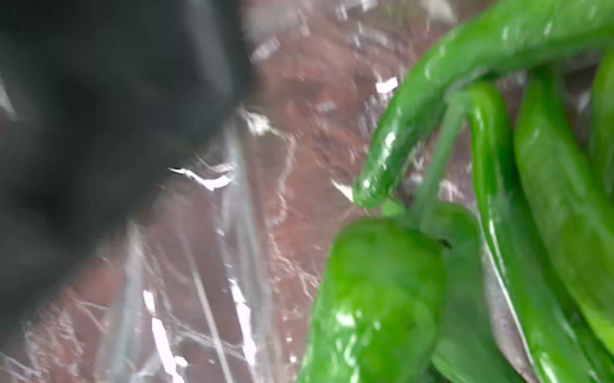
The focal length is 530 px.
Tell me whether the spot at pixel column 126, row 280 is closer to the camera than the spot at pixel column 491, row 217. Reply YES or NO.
NO
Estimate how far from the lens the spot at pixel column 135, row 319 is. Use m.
0.277 meters
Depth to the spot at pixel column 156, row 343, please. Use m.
0.270 meters
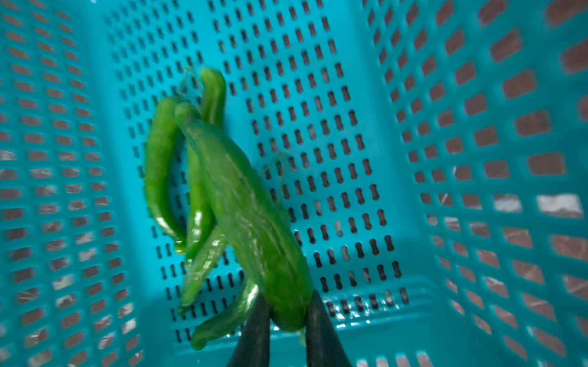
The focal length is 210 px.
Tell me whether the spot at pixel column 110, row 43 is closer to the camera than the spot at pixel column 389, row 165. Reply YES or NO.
NO
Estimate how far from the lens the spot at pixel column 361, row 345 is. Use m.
0.131 meters
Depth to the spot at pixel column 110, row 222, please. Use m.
0.155 meters
